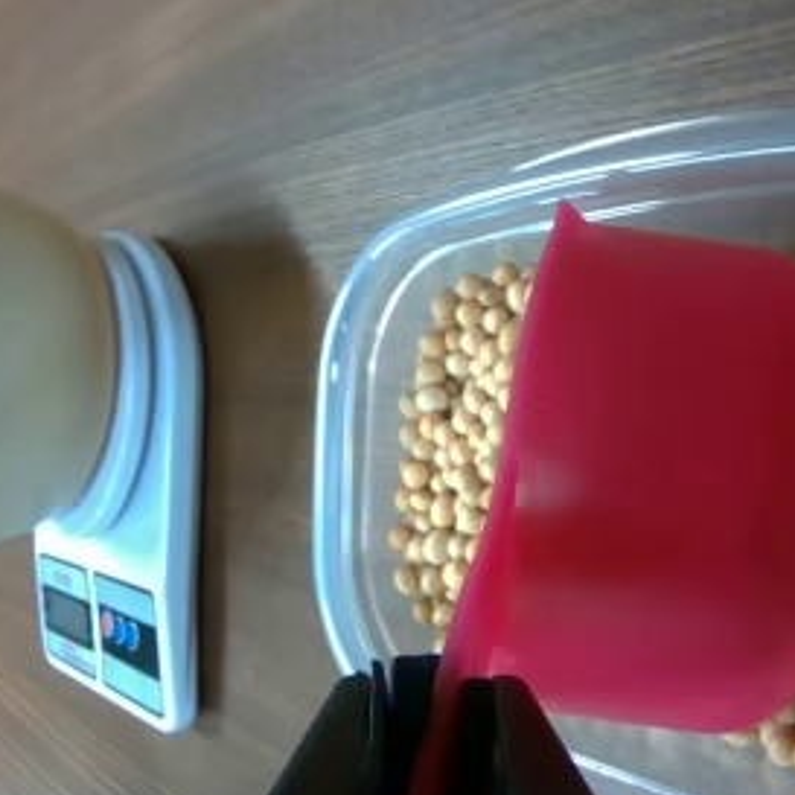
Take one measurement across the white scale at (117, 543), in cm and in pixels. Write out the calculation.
True span ≈ 21.5 cm
Edge pixels: (114, 702), (123, 233)
Apparent span = √((123 − 114)² + (702 − 233)²) = 469 px
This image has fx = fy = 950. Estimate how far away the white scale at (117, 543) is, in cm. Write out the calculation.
Distance = focal length × true span ÷ apparent span = 950 × 21.5 ÷ 469 = 43.6 cm
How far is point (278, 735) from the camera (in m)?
0.36
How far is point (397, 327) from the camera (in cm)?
22.2
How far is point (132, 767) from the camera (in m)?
0.46
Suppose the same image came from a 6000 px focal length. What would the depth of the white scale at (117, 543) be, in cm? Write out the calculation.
Distance = focal length × true span ÷ apparent span = 6000 × 21.5 ÷ 469 = 275.1 cm
